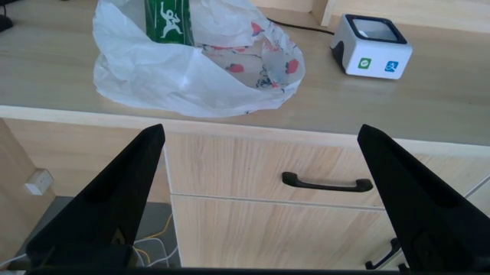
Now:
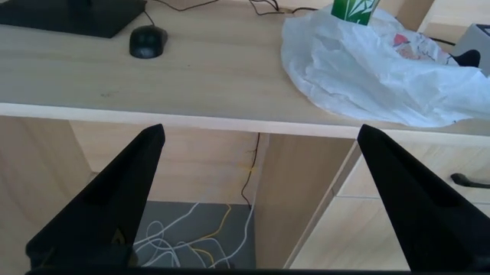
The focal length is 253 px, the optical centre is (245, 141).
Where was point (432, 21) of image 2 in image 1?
hidden
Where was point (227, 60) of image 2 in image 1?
[58, 48]
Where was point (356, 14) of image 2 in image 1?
out of view
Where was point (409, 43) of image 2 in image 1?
[263, 31]
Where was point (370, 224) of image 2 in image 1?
[231, 226]
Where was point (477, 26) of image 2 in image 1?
[346, 16]
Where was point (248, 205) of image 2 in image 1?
hidden
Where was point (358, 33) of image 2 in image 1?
[105, 12]
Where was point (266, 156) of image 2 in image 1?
hidden
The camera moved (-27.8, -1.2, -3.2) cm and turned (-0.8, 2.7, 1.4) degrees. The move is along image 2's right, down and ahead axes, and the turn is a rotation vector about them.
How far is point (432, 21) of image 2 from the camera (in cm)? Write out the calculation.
Match in image 1: hidden, so can't triangulate
Estimated depth ≈ 67.0 cm
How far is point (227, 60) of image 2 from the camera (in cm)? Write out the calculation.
Match in image 1: (58, 48)
Lens distortion: small
Without the rotation = (58, 48) rotated by (0.8, -2.7, -1.4) degrees = (35, 45)
Parallax in x = 35 - 227 = -192 px
Pixels from centre = 35 - 245 = -210 px
Depth = (focal length × move right - pixels from centre × move ahead) / parallax = (253 × (-27.8) - (-210) × (-3.2)) / (-192) = (-7033.4 - 672) / (-192) = -7705.4 / (-192) = 40.1 cm
